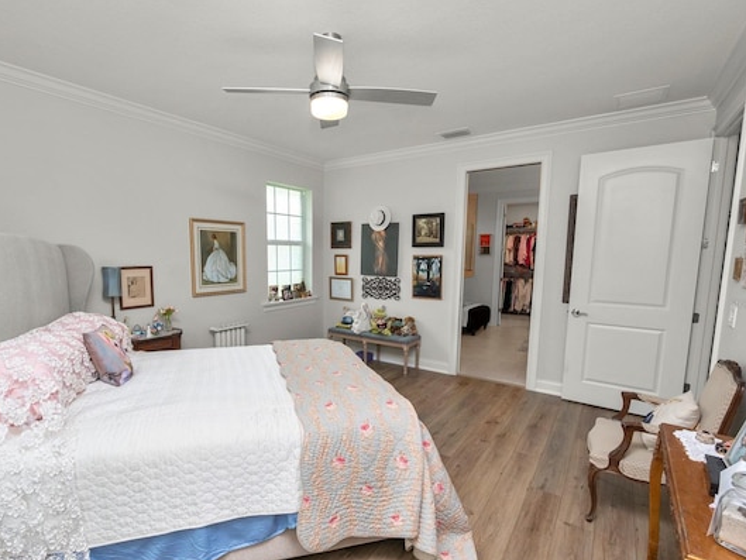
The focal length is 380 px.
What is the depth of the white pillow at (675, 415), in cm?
188.0
